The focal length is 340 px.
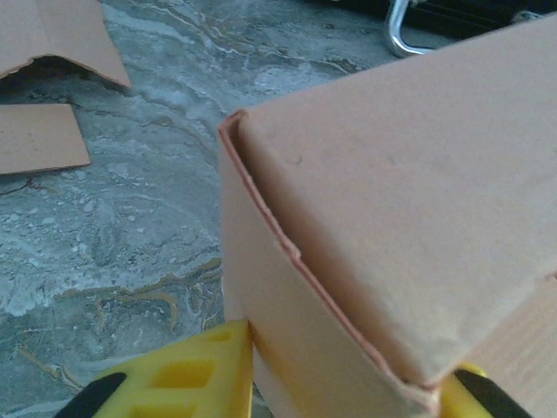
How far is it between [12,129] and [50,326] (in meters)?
0.09

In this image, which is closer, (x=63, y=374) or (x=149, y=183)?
(x=63, y=374)

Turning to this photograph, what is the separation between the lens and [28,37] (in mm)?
143

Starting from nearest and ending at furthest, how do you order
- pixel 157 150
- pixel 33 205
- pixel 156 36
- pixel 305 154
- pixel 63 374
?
pixel 305 154 < pixel 63 374 < pixel 33 205 < pixel 157 150 < pixel 156 36

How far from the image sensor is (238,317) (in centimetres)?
10.3

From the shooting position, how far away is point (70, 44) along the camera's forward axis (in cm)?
15.4

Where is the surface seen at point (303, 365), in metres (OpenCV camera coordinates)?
(0.004, 0.033, 0.073)

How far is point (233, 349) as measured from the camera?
2.84 inches

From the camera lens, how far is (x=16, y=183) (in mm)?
141

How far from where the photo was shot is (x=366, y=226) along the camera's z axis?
0.06 metres

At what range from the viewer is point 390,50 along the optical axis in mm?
229

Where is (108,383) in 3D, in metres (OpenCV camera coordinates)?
(-0.031, 0.031, 0.060)

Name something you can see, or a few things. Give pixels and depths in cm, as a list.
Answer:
- blank (51, 35): 14.8 cm
- box (392, 200): 6.4 cm

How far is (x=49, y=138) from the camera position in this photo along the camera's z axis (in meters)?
0.15

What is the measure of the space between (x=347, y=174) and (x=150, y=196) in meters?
0.11

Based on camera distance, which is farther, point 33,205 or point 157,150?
point 157,150

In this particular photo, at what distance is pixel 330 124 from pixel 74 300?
0.367ft

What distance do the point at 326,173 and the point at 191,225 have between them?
9.3 cm
